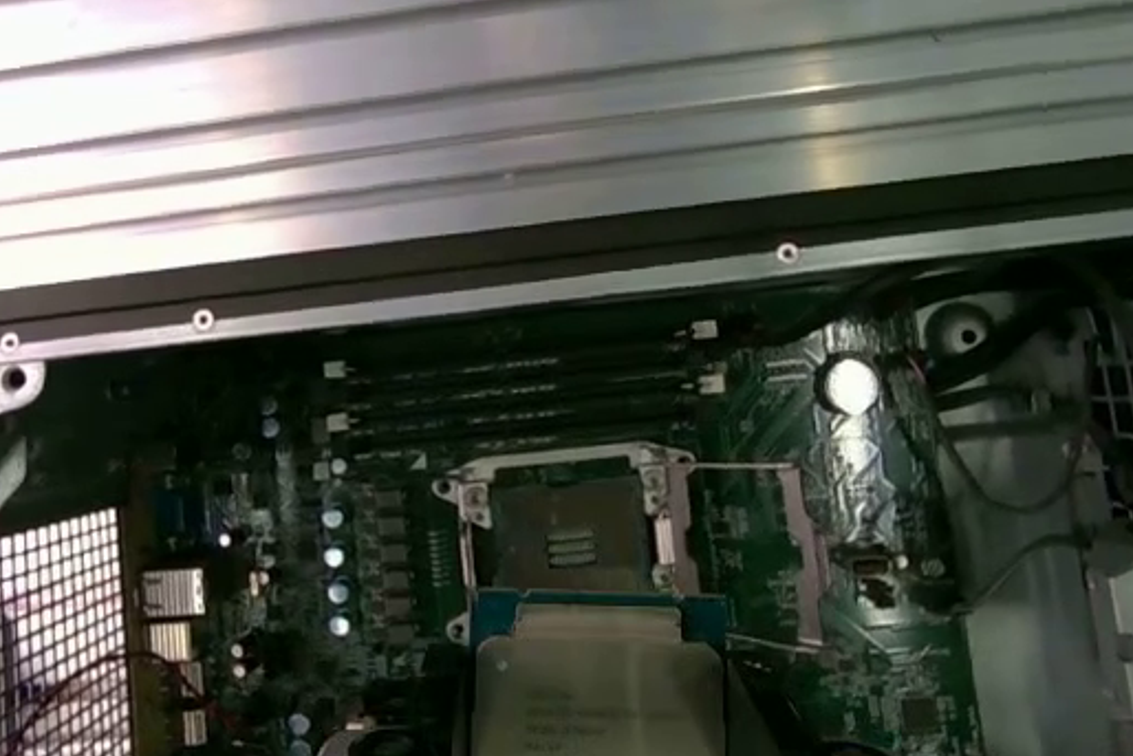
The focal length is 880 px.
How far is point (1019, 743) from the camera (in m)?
0.33
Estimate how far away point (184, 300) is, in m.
0.21
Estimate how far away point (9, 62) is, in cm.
40.7
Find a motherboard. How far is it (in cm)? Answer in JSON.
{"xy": [353, 497], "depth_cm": 34.7}
